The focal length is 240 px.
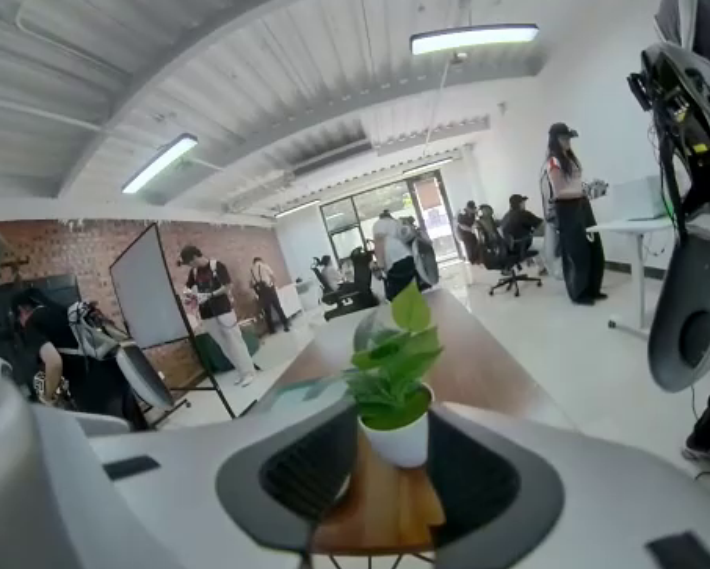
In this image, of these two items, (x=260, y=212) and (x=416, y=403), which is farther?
(x=260, y=212)

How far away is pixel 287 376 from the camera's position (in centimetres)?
66.6

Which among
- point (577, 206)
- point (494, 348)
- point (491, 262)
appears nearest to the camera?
point (494, 348)

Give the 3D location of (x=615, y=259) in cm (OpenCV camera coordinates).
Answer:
(310.4, -29.8, 182.9)

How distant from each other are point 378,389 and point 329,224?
5036 mm

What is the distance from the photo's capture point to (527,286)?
8.471ft

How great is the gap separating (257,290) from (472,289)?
12.786 feet

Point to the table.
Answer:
[384,503]

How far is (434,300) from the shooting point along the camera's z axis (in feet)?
3.02

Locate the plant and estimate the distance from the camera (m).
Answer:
(394, 380), 0.241 m

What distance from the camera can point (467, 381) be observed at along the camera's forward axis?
37.2 centimetres

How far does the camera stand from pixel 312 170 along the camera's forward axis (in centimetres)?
390.2

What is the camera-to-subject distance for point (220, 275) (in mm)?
2657

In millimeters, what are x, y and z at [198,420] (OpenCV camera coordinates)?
(-1620, 1354, 2055)

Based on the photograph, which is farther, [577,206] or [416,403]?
[577,206]

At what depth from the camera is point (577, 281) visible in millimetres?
1626

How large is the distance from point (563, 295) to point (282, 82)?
3787mm

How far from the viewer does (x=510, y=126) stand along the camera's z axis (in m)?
3.18

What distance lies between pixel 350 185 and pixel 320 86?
102.70 inches
